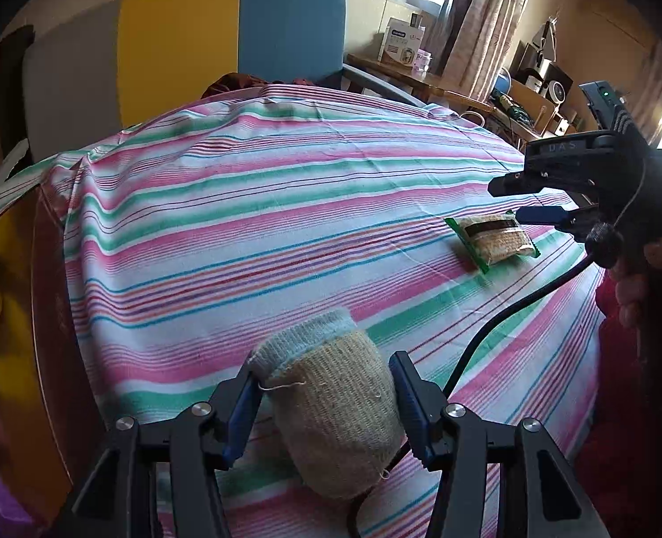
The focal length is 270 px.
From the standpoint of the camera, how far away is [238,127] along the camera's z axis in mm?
278

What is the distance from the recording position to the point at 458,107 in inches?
35.12

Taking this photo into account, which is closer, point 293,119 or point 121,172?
point 121,172

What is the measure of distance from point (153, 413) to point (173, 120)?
341mm

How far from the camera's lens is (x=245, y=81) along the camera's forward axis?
0.485 metres

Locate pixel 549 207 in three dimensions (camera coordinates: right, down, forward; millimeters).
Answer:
(202, -60, 187)

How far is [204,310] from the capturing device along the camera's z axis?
0.147 m

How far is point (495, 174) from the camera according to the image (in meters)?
0.389

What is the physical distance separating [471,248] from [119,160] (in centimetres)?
39.1

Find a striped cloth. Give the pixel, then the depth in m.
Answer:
(249, 223), 0.200 m

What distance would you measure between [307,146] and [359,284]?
198 millimetres

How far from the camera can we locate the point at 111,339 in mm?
108

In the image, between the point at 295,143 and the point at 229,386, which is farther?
the point at 295,143

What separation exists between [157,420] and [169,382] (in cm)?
2.4

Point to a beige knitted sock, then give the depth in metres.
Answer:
[336,413], 0.084 metres

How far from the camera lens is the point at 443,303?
186 mm

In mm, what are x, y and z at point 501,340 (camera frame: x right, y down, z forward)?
(129, 52, 172)

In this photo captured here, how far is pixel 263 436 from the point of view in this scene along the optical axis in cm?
10.8

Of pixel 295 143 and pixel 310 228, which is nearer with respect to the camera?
pixel 310 228
